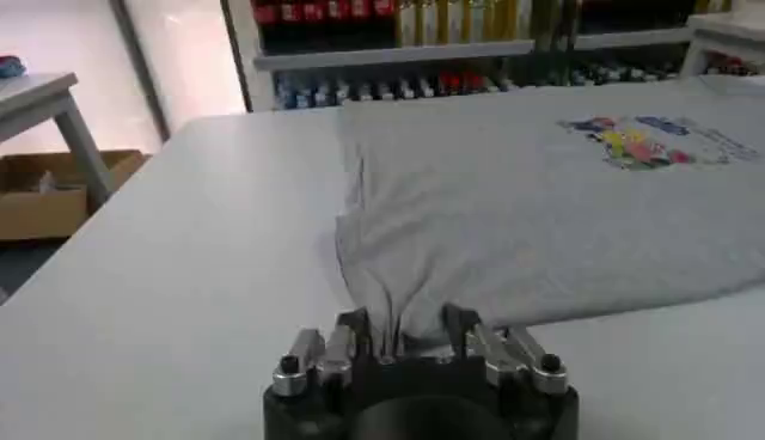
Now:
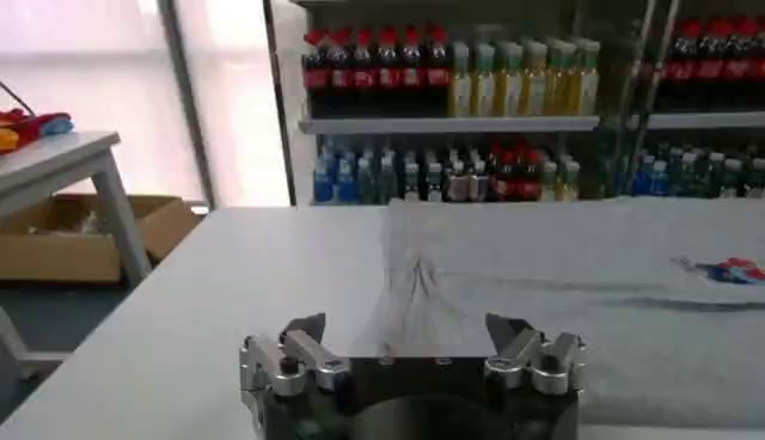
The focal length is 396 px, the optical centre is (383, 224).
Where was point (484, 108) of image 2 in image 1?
[429, 36]
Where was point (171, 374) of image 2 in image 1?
[184, 209]
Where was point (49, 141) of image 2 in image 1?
[3, 84]
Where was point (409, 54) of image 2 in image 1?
out of view
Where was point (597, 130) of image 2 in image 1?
[532, 53]
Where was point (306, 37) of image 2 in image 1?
out of view
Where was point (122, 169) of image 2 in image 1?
hidden
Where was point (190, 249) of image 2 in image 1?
[177, 145]
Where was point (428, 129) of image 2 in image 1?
[378, 60]
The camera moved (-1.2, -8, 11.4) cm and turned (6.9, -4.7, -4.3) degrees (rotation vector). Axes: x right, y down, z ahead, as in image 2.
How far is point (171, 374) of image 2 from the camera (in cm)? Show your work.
Same point in image 1: (184, 209)
Lens distortion: small
With the camera's turn undone = (184, 209) rotated by (-6.9, 4.7, 4.3) degrees = (223, 243)
Shift in y = 243 - 374 = -131 px
Pixels from centre = 243 - 224 = 19 px
Depth = (focal length × move down - pixels from centre × move ahead) / shift = (396 × (-8) - 19 × 11.4) / (-131) = (-3168 - 216.6) / (-131) = -3384.6 / (-131) = 25.8 cm
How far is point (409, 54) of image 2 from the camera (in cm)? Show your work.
Same point in image 1: out of view, so can't triangulate
Depth by eye ≈ 112.8 cm
